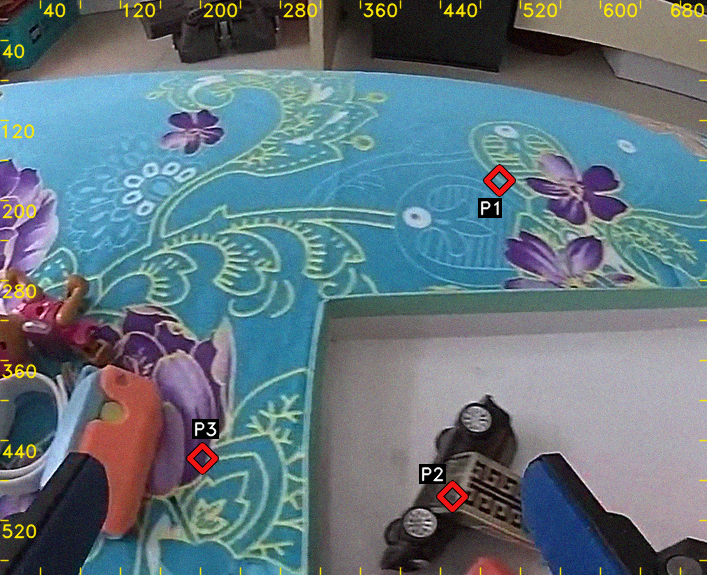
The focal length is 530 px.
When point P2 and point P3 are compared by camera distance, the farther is point P3.
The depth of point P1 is 30.6 cm.
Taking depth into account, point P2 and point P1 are 20.7 cm apart.
